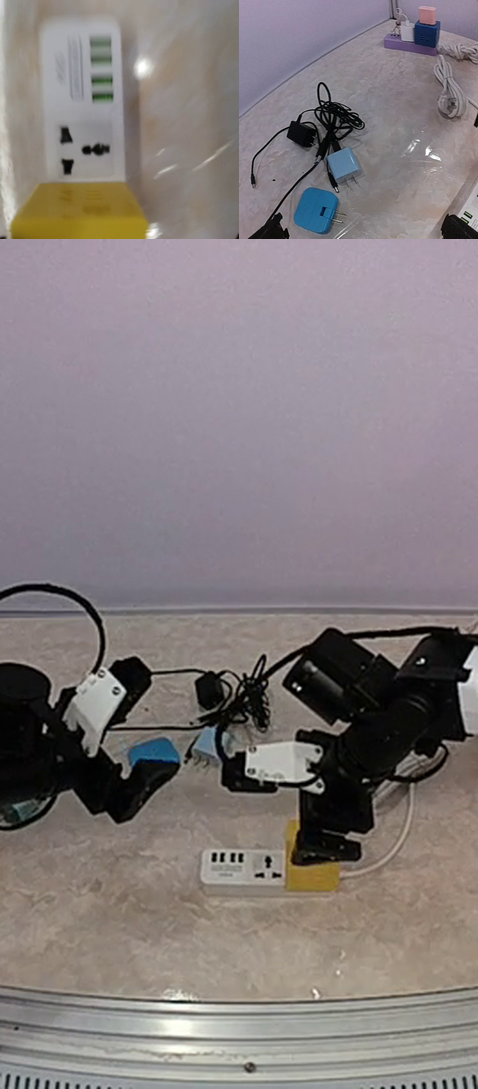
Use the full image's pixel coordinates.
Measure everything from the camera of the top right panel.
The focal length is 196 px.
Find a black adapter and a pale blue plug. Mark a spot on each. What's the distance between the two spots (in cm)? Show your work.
Black adapter: at (300, 134), depth ~ 34.3 cm
Pale blue plug: at (343, 164), depth ~ 29.1 cm
Difference in the image plane ~ 9.4 cm
Depth difference = 34.3 - 29.1 = 5.2 cm
Total distance = sqrt(difference in the image plane**2 + depth difference**2) = sqrt(9.4**2 + 5.2**2) = 10.7 cm
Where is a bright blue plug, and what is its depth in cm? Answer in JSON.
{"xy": [315, 210], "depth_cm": 26.4}
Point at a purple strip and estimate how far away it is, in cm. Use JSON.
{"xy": [410, 44], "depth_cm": 49.6}
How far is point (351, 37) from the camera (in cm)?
67.1
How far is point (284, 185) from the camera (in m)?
0.32
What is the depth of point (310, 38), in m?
0.55
